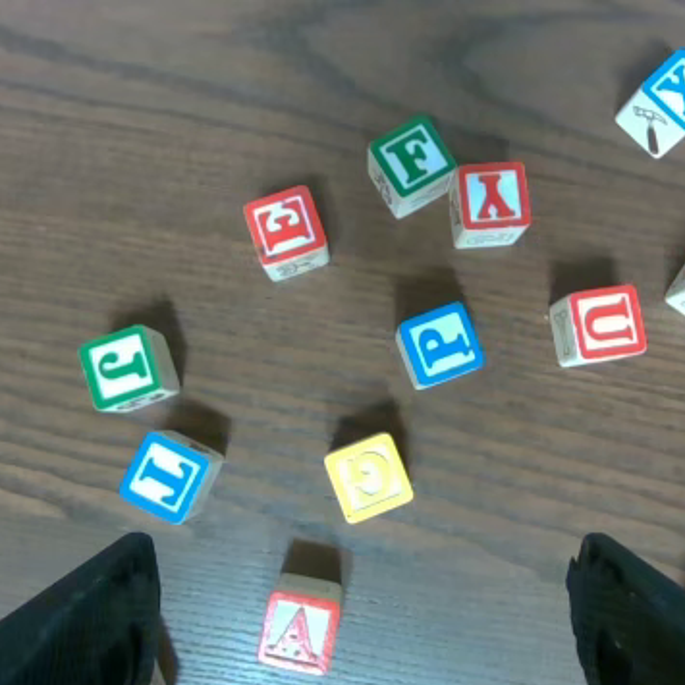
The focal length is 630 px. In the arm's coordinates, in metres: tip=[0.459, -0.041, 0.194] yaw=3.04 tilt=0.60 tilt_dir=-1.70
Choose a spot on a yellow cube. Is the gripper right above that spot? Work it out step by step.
Yellow cube: at (365, 465)
Going straight down, the gripper lands at: (347, 486)
Error right in the image ≈ 0.007 m
Error up in the image ≈ 0.008 m
Image right, in the arm's axes = (cos(yaw), sin(yaw)) = (cos(3.04), sin(3.04)) = (-0.995, 0.101)
Image up, in the arm's axes = (-sin(yaw), cos(yaw)) = (-0.101, -0.995)
Move = error right × image right + error up × image up = 0.007 × (-0.995, 0.101) + 0.008 × (-0.101, -0.995) = (-0.008, -0.007) m
Goal = tip + move = (0.459, -0.041) + (-0.008, -0.007) = (0.451, -0.048) m
Distance to move = √((-0.008)² + (-0.007)²) = 0.011 m
Lined up (within 0.02 m)? 0.011 < 0.02, so yes
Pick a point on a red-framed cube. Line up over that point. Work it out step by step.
Red-framed cube: at (284, 220)
Going straight down, the gripper lands at: (347, 486)
Error right in the image ≈ -0.029 m
Error up in the image ≈ 0.114 m
Image right, in the arm's axes = (cos(yaw), sin(yaw)) = (cos(3.04), sin(3.04)) = (-0.995, 0.101)
Image up, in the arm's axes = (-sin(yaw), cos(yaw)) = (-0.101, -0.995)
Move = error right × image right + error up × image up = -0.029 × (-0.995, 0.101) + 0.114 × (-0.101, -0.995) = (0.017, -0.116) m
Goal = tip + move = (0.459, -0.041) + (0.017, -0.116) = (0.476, -0.157) m
Distance to move = √(0.017² + (-0.116)²) = 0.117 m
Lined up already (within 0.02 m)? 0.117 ≥ 0.02, so no
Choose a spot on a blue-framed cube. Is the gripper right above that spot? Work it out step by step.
Blue-framed cube: at (438, 340)
Going straight down, the gripper lands at: (347, 486)
Error right in the image ≈ 0.038 m
Error up in the image ≈ 0.061 m
Image right, in the arm's axes = (cos(yaw), sin(yaw)) = (cos(3.04), sin(3.04)) = (-0.995, 0.101)
Image up, in the arm's axes = (-sin(yaw), cos(yaw)) = (-0.101, -0.995)
Move = error right × image right + error up × image up = 0.038 × (-0.995, 0.101) + 0.061 × (-0.101, -0.995) = (-0.044, -0.057) m
Goal = tip + move = (0.459, -0.041) + (-0.044, -0.057) = (0.415, -0.098) m
Distance to move = √((-0.044)² + (-0.057)²) = 0.072 m
Lined up (within 0.02 m)? 0.072 ≥ 0.02, so no
